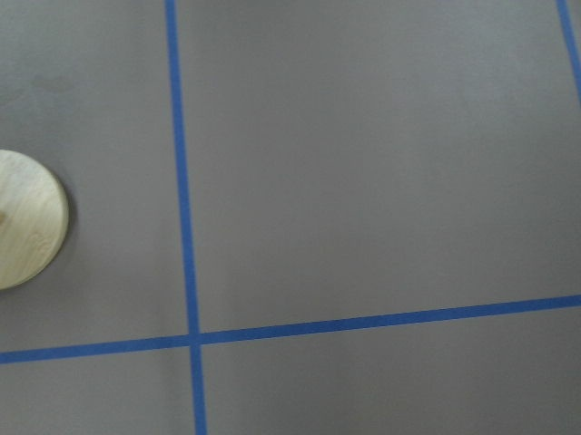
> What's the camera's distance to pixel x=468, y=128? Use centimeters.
39.4 centimeters
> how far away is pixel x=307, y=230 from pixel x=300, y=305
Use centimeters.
6.7 centimeters
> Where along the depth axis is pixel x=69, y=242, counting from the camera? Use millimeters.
379 millimeters
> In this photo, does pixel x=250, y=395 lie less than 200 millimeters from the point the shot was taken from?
No
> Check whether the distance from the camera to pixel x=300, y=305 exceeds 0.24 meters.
Yes
